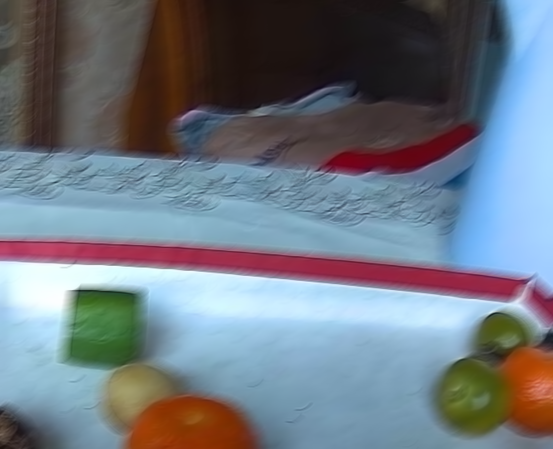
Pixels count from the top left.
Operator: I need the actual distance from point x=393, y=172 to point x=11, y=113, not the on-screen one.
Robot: My estimate is 0.748 meters.
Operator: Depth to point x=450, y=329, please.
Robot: I'd estimate 0.343 meters.
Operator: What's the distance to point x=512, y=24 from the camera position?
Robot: I'd say 0.397 meters.
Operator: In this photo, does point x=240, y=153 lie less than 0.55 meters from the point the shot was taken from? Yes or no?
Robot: no
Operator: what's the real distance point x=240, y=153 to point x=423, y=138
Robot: Best guess: 0.664 meters.
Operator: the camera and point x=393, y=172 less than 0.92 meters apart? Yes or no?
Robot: no
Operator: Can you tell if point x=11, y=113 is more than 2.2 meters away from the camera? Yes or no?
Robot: no
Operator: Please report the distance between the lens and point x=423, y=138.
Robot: Roughly 1.575 meters from the viewpoint.
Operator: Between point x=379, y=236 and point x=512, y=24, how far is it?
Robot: Roughly 0.195 meters in a straight line.
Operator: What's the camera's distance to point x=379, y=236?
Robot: Maybe 0.487 meters.
